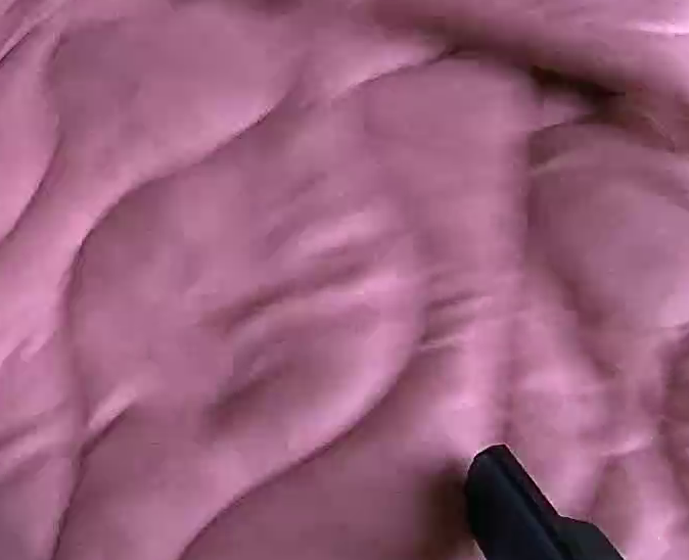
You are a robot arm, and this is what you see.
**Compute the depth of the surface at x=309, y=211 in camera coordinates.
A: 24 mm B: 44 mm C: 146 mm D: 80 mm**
C

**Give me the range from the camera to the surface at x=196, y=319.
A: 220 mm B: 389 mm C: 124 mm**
C

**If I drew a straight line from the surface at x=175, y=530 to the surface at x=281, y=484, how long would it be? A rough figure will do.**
21 mm

